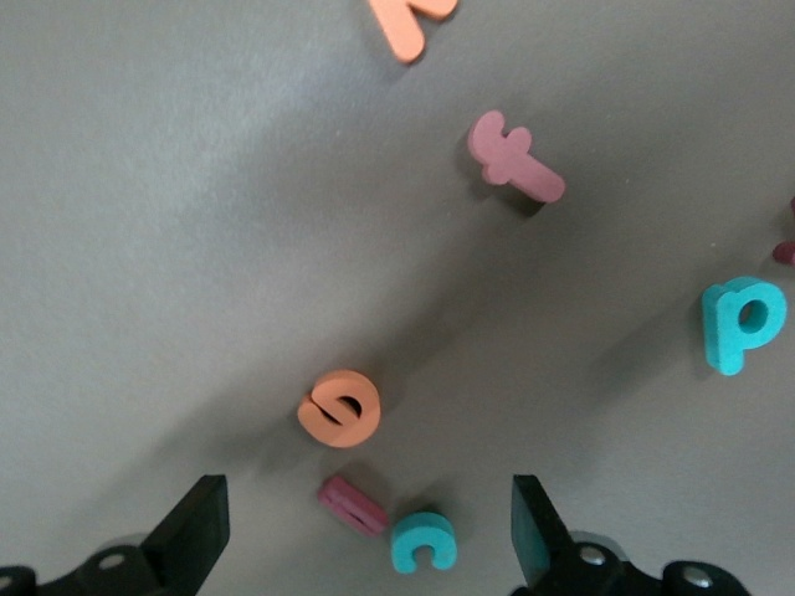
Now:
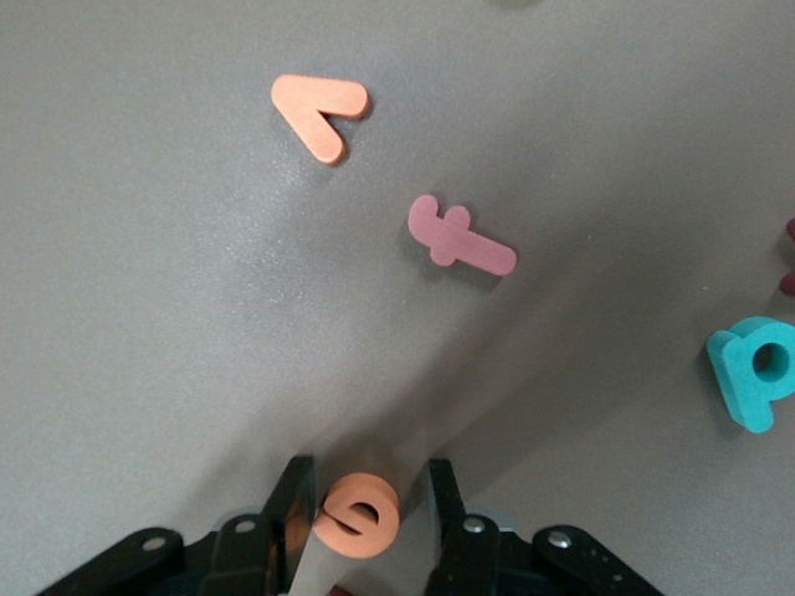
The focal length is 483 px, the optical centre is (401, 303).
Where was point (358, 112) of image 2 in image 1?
[445, 13]
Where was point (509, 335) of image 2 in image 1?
[538, 261]
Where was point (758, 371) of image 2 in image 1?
[741, 323]
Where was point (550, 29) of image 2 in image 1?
out of view
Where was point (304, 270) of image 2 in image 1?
[358, 166]
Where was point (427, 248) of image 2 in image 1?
[484, 165]
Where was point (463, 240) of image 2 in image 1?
[520, 162]
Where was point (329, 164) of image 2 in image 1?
[403, 62]
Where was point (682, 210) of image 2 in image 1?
[711, 170]
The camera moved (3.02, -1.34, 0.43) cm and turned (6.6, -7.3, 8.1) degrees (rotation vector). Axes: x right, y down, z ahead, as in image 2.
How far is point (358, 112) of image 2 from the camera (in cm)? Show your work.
In image 1: (445, 13)
Lens distortion: small
Corrected for the turn = (445, 13) rotated by (-6.6, 7.3, -8.1) degrees = (467, 73)
Disparity in x = 467 - 358 = 109 px
Pixels from centre = 467 - 401 = 66 px
Depth = (focal length · move right - pixels from centre · move ahead) / disparity = (483 · 3.02 - 66 · 0.43) / 109 = (1458.66 - 28.38) / 109 = 1430.28 / 109 = 13.1 cm
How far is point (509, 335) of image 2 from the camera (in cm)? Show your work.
In image 1: (538, 261)
Lens distortion: small
Corrected for the turn = (538, 261) rotated by (-6.6, 7.3, -8.1) degrees = (602, 292)
Disparity in x = 602 - 509 = 93 px
Pixels from centre = 602 - 401 = 201 px
Depth = (focal length · move right - pixels from centre · move ahead) / disparity = (483 · 3.02 - 201 · 0.43) / 93 = (1458.66 - 86.43) / 93 = 1372.23 / 93 = 14.8 cm
